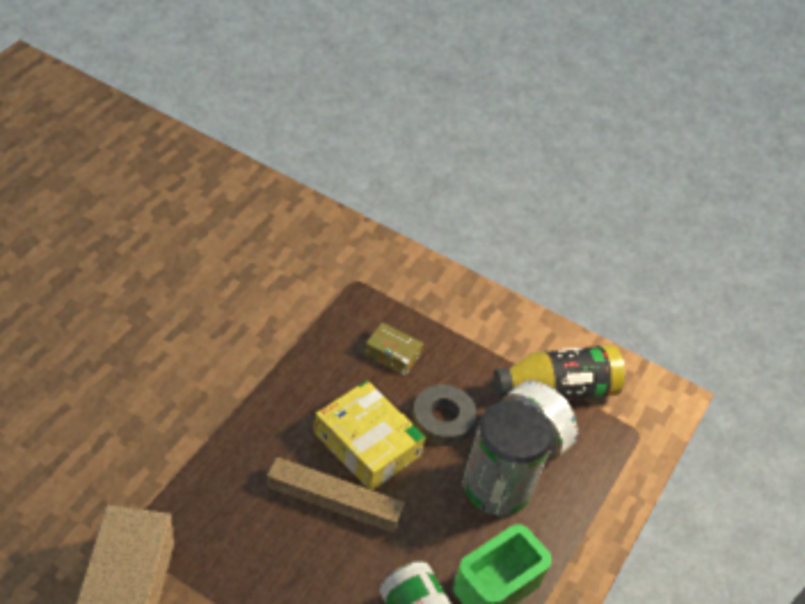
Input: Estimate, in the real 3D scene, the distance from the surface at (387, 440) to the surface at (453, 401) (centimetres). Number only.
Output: 10.3
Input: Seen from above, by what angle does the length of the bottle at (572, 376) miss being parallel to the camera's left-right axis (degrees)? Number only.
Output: 12
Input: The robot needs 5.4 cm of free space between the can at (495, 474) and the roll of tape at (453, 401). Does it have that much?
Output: No
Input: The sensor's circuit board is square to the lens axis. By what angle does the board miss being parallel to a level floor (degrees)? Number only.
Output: 42
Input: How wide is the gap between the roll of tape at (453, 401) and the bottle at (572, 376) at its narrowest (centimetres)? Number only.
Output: 3.0
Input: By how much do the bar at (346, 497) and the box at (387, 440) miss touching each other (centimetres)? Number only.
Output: 1.2
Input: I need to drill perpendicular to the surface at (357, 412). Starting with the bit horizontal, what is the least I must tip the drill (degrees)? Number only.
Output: 90
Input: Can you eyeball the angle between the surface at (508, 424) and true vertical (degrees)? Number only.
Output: 90
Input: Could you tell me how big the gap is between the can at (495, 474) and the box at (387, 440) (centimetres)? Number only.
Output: 5.1
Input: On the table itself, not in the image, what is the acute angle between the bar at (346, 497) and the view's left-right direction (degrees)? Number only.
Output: 19
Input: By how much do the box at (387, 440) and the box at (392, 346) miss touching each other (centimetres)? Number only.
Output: 5.5
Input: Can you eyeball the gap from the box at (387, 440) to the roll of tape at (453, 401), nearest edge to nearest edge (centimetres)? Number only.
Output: 1.7
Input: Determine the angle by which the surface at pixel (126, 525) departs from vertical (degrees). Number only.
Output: 90
